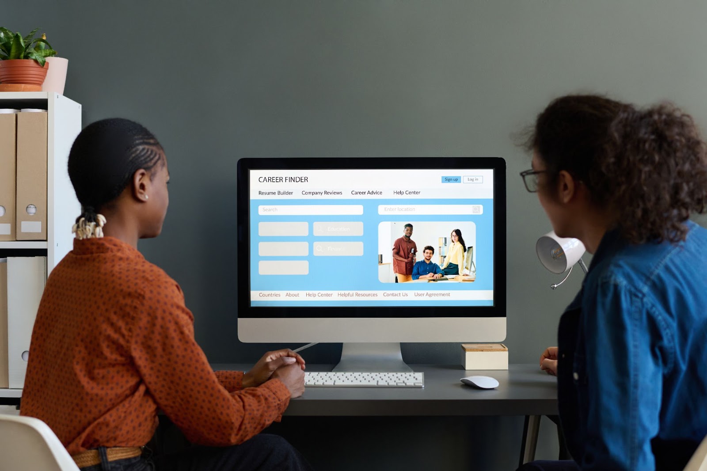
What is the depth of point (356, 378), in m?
1.590
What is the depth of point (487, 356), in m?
1.807
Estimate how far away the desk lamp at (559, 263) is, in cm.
175.2
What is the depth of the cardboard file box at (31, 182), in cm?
178.2
